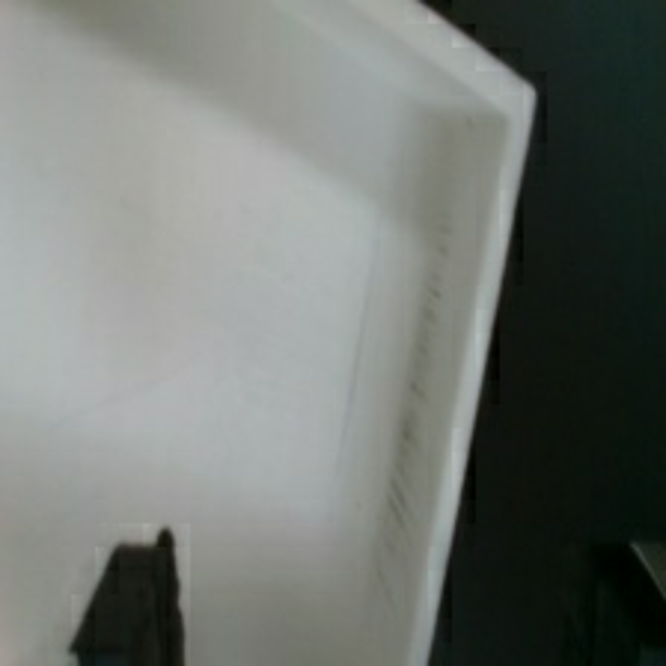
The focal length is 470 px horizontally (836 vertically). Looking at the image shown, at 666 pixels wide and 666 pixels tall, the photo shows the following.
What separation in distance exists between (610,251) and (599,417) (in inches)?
1.18

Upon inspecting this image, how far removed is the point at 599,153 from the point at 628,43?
20 millimetres

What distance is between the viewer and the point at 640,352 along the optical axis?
0.496 ft

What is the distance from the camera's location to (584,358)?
147 mm

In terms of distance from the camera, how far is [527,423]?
146 mm

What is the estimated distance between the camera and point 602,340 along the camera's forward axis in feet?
0.485

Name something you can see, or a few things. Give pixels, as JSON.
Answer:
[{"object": "housing", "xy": [239, 298]}]

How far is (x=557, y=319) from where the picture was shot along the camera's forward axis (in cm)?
14.4

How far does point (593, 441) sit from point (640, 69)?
0.214 feet

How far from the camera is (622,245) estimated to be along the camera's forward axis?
0.145 meters

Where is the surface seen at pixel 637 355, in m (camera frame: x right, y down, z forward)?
(0.096, 0.005, 0.151)

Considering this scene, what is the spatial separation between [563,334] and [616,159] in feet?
0.109

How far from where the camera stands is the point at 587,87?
0.137 m

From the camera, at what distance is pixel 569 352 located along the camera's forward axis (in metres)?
0.146

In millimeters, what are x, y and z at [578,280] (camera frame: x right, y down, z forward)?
(73, -8, 144)
